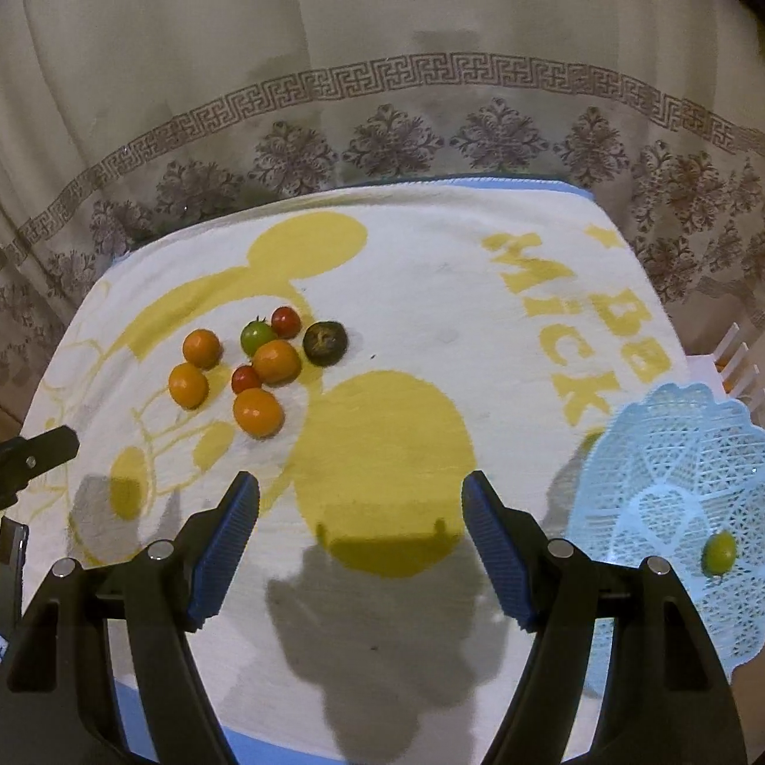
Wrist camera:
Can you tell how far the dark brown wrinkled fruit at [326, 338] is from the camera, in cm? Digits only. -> 29.9
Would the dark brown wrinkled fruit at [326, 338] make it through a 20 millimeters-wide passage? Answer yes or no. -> No
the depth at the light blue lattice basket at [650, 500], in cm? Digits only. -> 18.3
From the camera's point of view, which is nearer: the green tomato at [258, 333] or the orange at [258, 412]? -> orange
